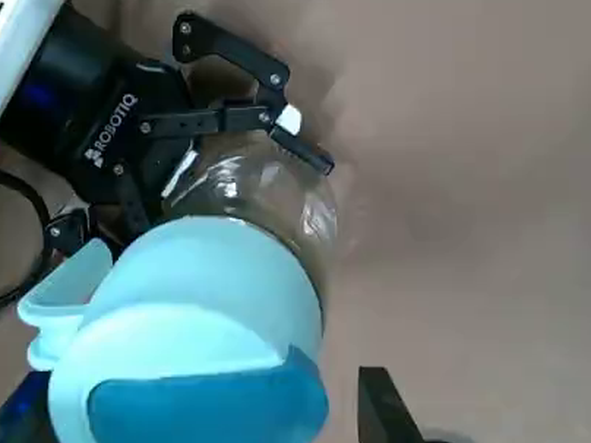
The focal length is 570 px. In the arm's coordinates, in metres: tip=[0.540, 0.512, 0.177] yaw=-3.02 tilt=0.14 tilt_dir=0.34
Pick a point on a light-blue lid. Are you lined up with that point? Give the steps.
Light-blue lid: at (190, 361)
Going straight down, the gripper lands at: (212, 379)
Error right in the picture ≈ 0.003 m
Error up in the picture ≈ 0.021 m
Picture right, in the arm's axes = (cos(yaw), sin(yaw)) = (cos(-3.02), sin(-3.02)) = (-0.993, -0.121)
Picture up, in the arm's axes = (-sin(yaw), cos(yaw)) = (0.121, -0.993)
Move = error right * picture right + error up * picture up = 0.003 * (-0.993, -0.121) + 0.021 * (0.121, -0.993) = (0.000, -0.021) m
New position = tip + move = (0.540, 0.512) + (0.000, -0.021) = (0.540, 0.491) m
Distance to move = sqrt(0.000^2 + (-0.021)^2) = 0.021 m
Lined up (within 0.02 m)? 0.021 >= 0.02, so no
